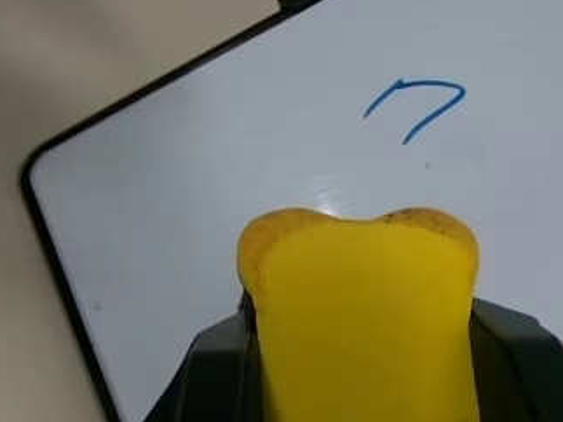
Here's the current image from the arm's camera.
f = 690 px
Q1. Who is nearer to the camera, pixel (147, 178) or pixel (297, 288)?
A1. pixel (297, 288)

Q2. Is pixel (436, 21) at less than 9 cm from the camera? True or false?
A2. false

Q3. I need the actual distance from pixel (384, 318) to pixel (147, 178), not the on-screen one.
A3. 14.2 cm

Q4. how far away is pixel (415, 189) from the camera in this shot
A4. 19.4 cm

